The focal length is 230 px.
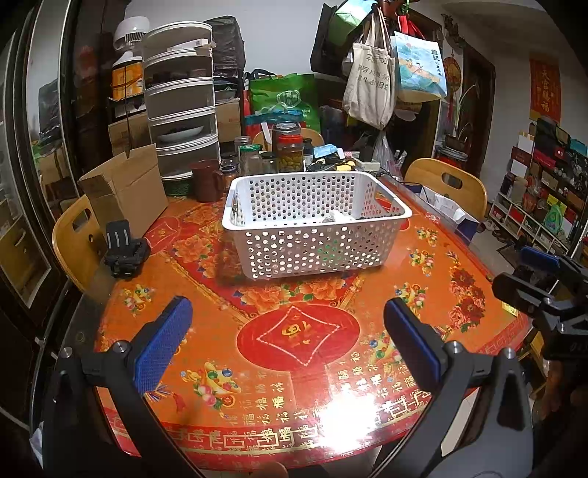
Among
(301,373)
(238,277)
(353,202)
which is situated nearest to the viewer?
(301,373)

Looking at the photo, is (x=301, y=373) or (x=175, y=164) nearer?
(x=301, y=373)

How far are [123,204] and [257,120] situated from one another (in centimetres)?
91.8

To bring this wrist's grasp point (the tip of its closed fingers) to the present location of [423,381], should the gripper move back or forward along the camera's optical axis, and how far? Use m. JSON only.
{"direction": "back", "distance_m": 0.070}

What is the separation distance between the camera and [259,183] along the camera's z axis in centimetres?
48.4

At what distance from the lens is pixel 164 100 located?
52.0 cm

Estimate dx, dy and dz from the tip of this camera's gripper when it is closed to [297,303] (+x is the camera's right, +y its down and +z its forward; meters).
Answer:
(0.016, 0.081, 0.225)

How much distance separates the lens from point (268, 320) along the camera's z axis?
12.90 inches

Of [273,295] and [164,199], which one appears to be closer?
[273,295]

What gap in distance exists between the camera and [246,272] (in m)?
0.370

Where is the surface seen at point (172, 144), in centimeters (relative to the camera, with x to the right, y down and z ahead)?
(-37.4, -28.2, 62.5)

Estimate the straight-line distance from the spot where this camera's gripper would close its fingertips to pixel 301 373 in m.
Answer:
0.197

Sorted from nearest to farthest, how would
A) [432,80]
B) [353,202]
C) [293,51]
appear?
[353,202] < [432,80] < [293,51]

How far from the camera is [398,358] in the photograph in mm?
260

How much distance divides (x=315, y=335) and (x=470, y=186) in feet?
2.676

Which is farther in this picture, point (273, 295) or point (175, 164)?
point (175, 164)

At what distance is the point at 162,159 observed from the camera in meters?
0.626

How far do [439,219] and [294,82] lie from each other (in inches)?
39.33

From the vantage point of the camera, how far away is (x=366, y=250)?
1.201ft

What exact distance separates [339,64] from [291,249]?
106.6cm

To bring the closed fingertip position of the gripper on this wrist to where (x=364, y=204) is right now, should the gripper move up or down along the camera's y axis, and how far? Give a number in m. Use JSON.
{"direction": "up", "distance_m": 0.099}

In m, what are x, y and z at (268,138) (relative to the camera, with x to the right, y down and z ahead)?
(-0.105, -0.503, 1.139)

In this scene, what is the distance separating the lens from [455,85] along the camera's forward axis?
56.94 inches

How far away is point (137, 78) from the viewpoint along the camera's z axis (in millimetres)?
804

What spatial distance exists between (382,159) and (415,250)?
695 millimetres

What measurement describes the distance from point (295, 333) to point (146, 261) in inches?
14.03

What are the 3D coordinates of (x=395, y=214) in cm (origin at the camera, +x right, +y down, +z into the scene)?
(19.7, -3.2, 38.3)
